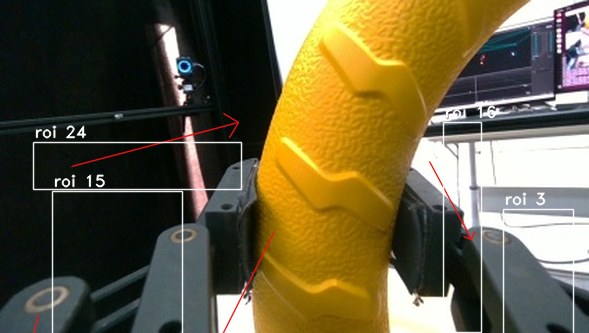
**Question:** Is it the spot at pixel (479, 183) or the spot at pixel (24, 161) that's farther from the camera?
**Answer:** the spot at pixel (479, 183)

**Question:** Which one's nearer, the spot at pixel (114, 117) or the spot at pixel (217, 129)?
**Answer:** the spot at pixel (114, 117)

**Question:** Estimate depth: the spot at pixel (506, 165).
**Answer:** 1.39 m

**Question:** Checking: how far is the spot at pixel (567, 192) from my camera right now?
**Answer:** 1.30 m

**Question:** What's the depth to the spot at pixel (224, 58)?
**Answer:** 1.51 m

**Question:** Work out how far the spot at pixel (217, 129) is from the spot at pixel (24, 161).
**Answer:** 0.79 m

